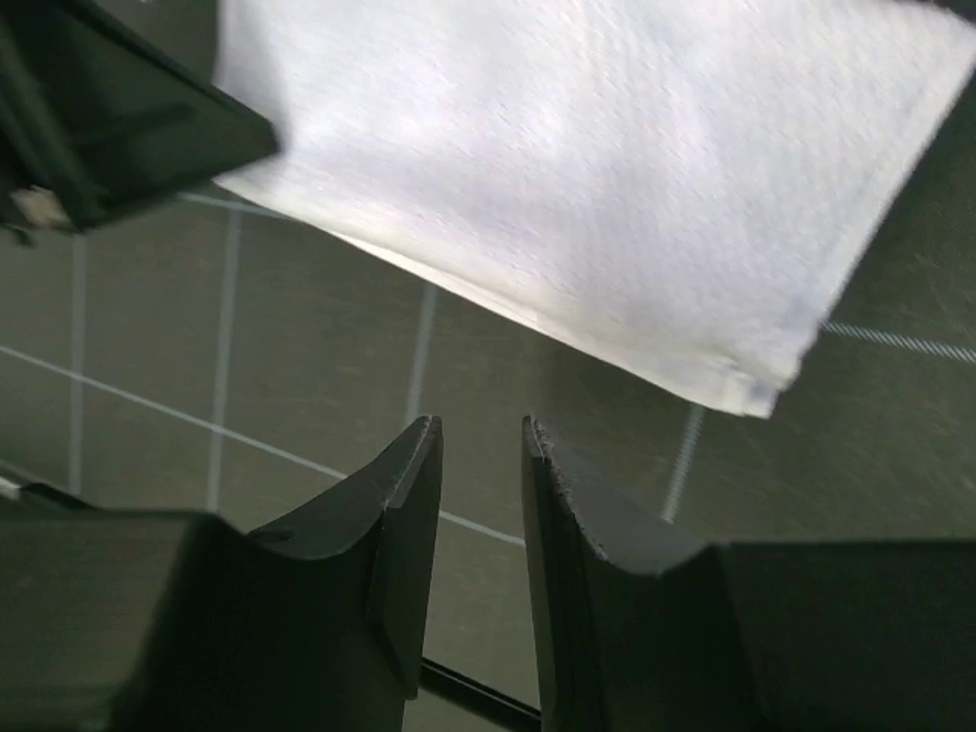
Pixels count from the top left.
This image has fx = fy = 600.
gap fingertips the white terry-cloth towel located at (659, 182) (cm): 10.8
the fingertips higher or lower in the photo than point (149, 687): higher
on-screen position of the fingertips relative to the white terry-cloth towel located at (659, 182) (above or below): below
